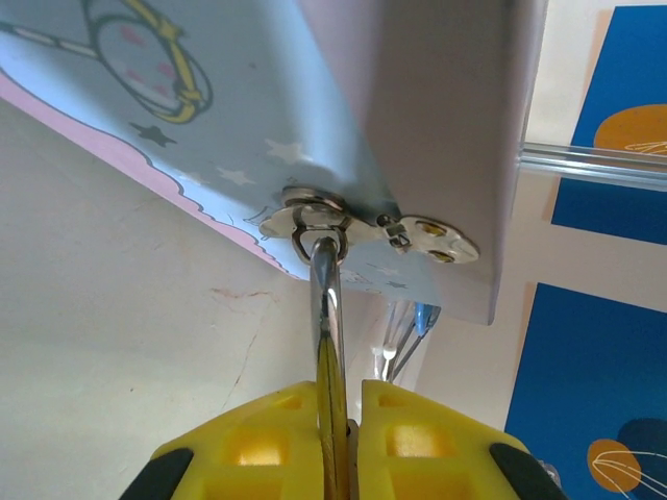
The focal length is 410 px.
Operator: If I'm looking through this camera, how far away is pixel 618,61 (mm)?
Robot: 552 mm
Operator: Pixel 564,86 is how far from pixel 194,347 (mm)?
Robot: 682 mm
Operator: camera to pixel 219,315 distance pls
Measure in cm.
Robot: 13.9 cm
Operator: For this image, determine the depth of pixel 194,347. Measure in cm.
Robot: 13.1 cm
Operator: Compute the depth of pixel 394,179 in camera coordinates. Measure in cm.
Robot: 6.5 cm
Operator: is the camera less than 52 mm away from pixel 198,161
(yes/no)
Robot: No
